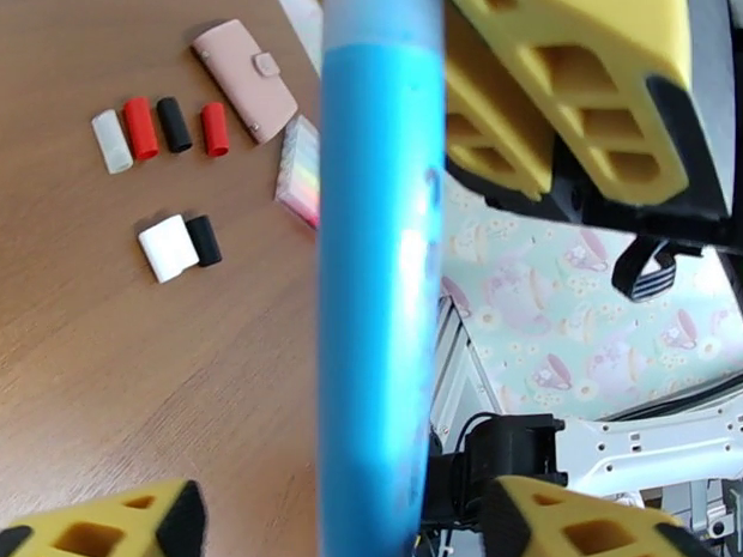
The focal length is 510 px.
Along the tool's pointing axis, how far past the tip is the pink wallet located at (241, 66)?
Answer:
I'd say 366 mm.
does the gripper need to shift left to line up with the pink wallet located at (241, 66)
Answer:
yes
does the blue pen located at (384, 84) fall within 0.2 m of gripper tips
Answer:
yes
